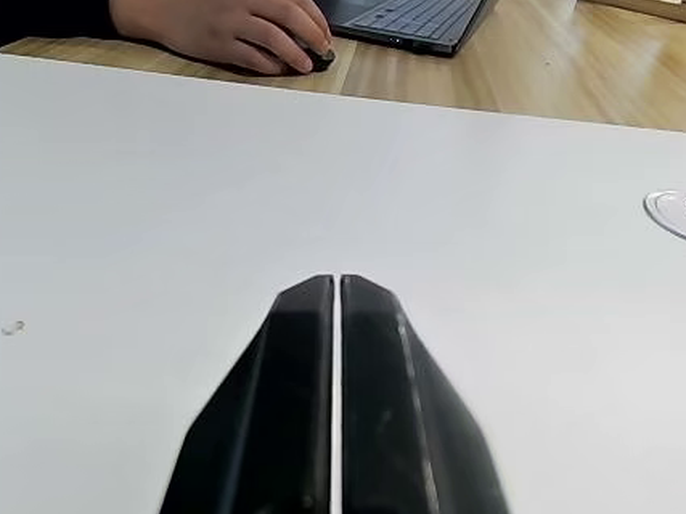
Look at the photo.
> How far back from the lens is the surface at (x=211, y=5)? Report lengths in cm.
Looks like 38.4 cm.
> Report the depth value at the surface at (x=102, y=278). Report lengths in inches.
Approximately 7.4 in.
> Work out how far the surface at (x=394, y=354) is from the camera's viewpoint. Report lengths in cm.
Close to 7.0 cm.
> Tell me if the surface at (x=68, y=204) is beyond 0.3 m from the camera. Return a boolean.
false
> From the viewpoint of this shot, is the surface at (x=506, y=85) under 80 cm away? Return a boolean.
true
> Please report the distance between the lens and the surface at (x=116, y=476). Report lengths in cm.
13.4 cm.
